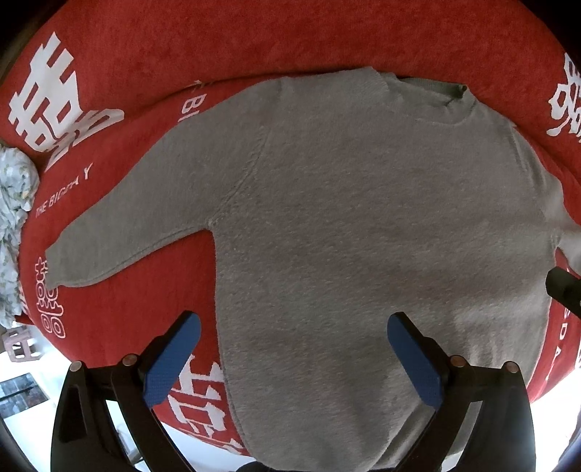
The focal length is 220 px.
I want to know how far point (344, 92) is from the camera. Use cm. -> It's about 18.3 cm away.
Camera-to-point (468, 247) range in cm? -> 16.4 cm.
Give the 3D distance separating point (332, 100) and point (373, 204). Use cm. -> roughly 11.3 cm
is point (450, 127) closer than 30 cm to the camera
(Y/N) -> Y.
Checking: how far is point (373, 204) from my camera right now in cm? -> 17.4 cm.
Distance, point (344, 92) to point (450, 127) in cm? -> Approximately 12.7 cm.
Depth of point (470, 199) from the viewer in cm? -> 17.4 cm.
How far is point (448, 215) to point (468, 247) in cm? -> Estimated: 3.7 cm.
